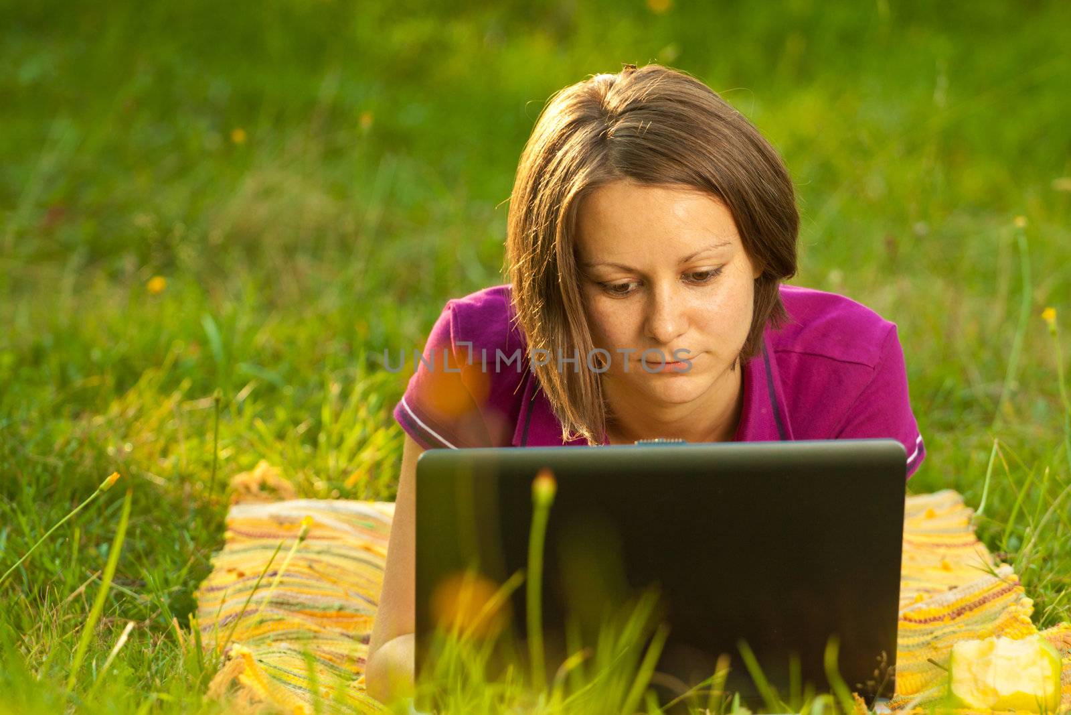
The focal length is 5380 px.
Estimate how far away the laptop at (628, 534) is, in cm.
356.0
